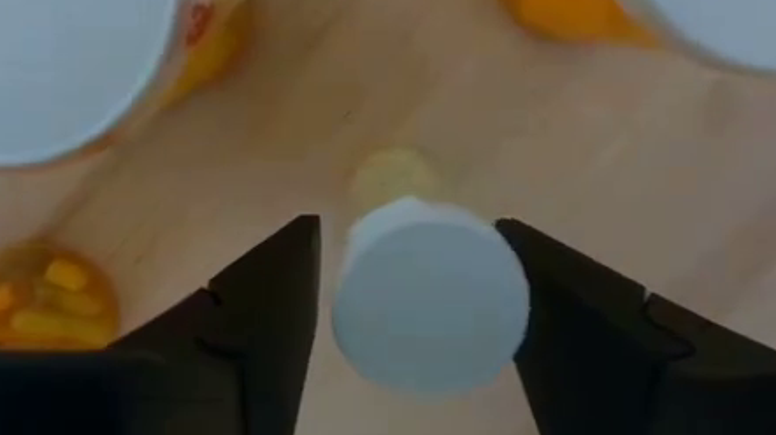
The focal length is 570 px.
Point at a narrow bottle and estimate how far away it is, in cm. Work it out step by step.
Position in the image: (431, 295)
Opposite edges: (343, 260), (528, 289)
Size in the image = √((528 - 343)² + (289 - 260)²) = 187 px
Real size ≈ 2.3 cm
Depth = focal length · real size / size in the image = 570 · 2.3 / 187 = 7.0 cm
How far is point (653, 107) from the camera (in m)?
0.130
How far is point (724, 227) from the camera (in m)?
0.136
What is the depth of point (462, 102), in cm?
12.8
